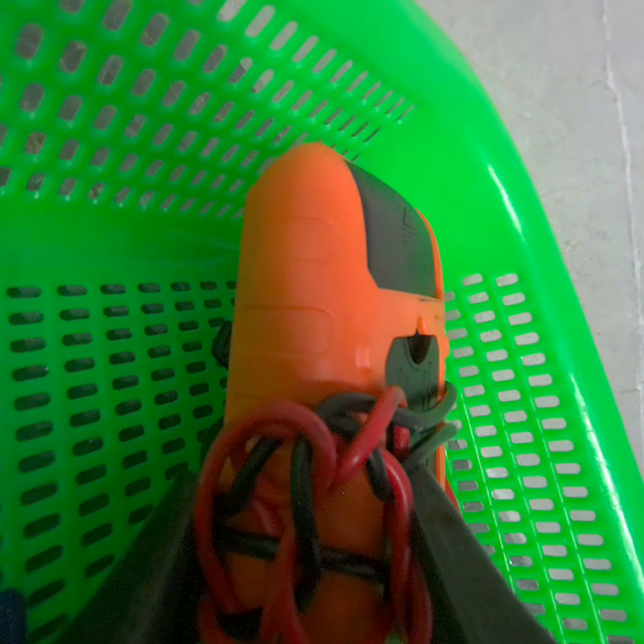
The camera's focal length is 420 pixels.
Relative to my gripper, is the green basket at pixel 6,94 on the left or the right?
Left

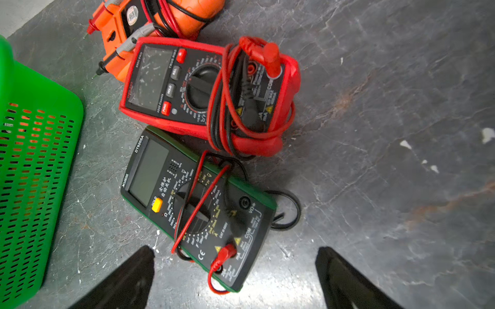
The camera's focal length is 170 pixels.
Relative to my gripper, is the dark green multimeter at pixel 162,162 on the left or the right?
Left

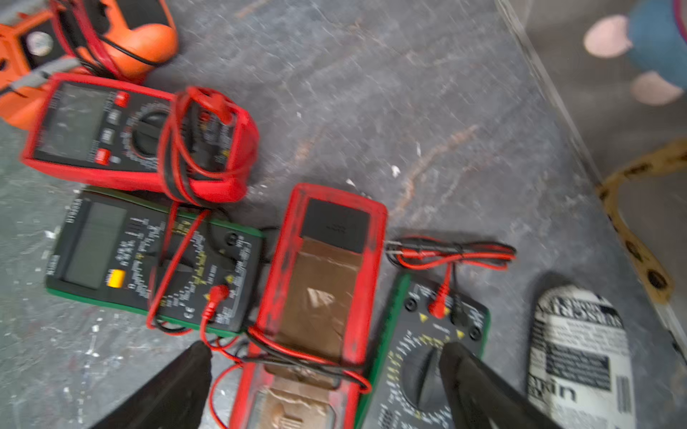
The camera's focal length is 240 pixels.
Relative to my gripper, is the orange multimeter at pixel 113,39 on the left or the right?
Left

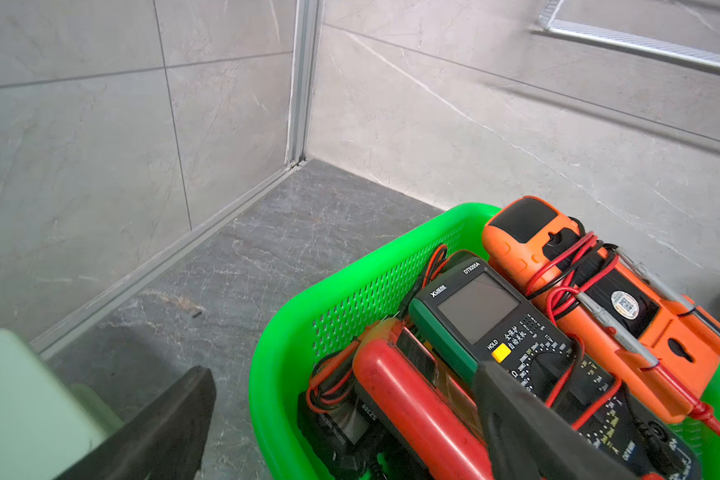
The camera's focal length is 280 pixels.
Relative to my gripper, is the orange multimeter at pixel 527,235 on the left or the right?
Right

